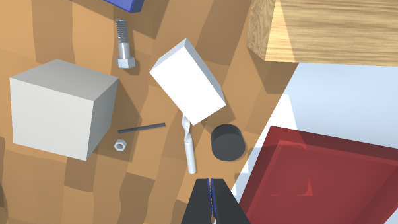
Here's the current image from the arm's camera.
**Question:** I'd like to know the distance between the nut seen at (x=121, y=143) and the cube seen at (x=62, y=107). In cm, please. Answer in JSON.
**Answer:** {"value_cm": 7.4}

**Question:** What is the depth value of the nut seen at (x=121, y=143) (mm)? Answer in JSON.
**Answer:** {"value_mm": 204}

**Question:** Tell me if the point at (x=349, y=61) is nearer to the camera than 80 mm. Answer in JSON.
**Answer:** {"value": false}

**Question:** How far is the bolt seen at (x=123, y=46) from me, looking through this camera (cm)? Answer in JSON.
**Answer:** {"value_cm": 16.1}

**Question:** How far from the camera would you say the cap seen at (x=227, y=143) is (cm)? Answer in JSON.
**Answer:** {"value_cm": 19.0}

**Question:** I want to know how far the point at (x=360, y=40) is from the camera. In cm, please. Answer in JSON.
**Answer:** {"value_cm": 12.0}

